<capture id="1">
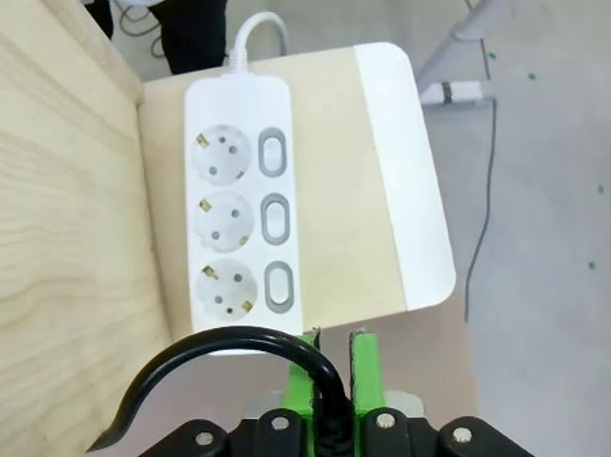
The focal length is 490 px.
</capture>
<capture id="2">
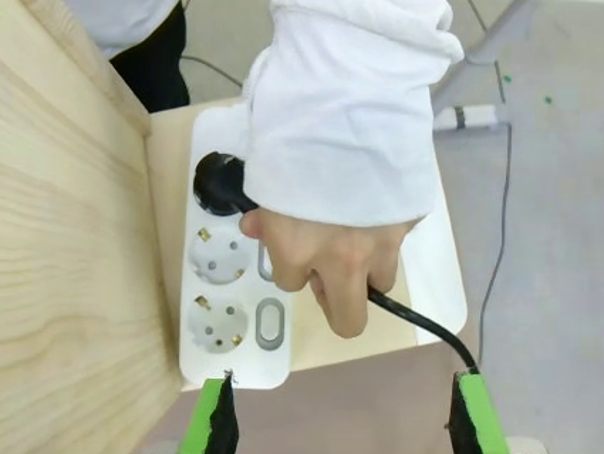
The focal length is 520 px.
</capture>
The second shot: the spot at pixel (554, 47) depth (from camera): 1.44 metres
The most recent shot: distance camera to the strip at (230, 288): 0.31 metres
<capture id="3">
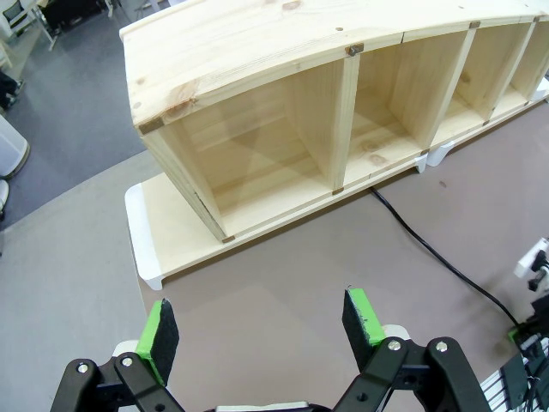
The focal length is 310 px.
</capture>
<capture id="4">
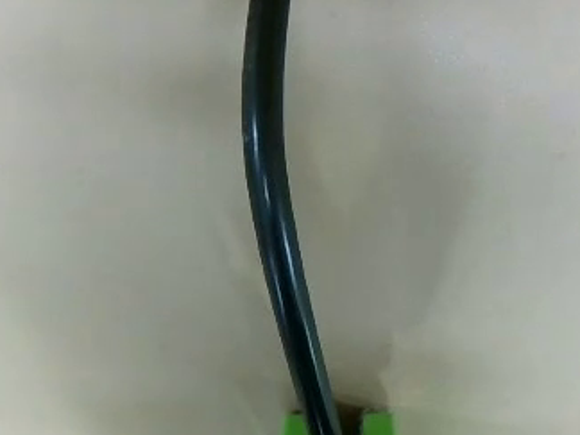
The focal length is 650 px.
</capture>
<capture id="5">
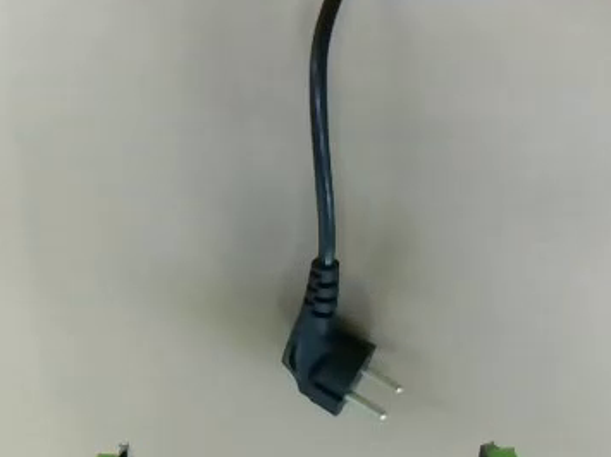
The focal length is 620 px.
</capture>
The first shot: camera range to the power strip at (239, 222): 0.30 metres
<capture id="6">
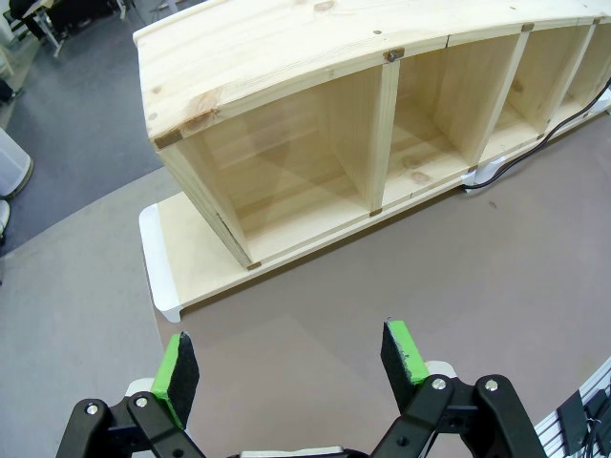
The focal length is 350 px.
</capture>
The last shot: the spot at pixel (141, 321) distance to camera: 1.15 metres
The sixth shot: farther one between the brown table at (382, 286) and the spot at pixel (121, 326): The spot at pixel (121, 326)
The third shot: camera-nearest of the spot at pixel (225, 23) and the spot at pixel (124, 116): The spot at pixel (225, 23)
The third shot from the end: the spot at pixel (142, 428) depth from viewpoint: 0.15 metres
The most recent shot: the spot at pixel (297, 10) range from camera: 0.29 metres
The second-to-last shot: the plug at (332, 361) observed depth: 0.25 metres
